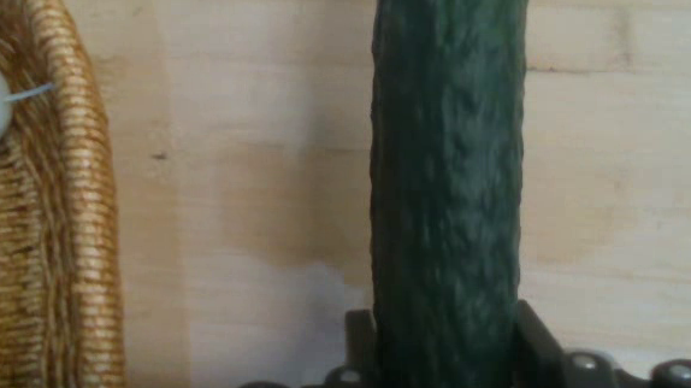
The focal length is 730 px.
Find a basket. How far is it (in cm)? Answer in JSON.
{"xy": [21, 295], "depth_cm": 25.0}
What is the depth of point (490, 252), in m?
0.15
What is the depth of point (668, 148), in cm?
24.9
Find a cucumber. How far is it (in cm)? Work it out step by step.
Location: (448, 36)
Edge pixels: (372, 194), (519, 199)
Size in the image = √((519 - 372)² + (199 - 194)²) = 147 px
Real size ≈ 3.0 cm
Depth = focal length · real size / size in the image = 730 · 3.0 / 147 = 14.9 cm
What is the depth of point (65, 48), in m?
0.19
